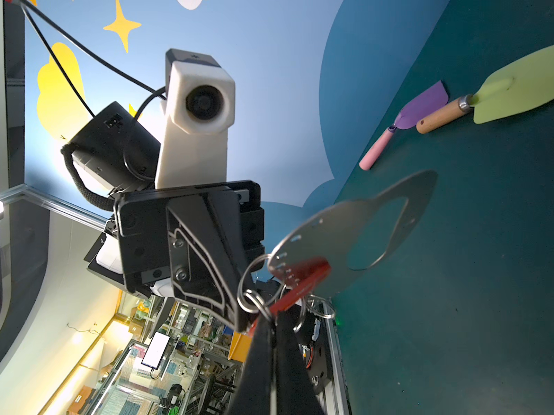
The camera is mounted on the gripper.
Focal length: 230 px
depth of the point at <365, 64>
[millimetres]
554 mm

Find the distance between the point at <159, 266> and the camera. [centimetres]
15.3 cm

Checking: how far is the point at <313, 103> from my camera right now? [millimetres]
605 mm

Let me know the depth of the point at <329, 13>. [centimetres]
51.9 cm

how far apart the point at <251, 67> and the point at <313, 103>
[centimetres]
18.1 cm

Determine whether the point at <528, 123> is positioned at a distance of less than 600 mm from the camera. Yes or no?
Yes

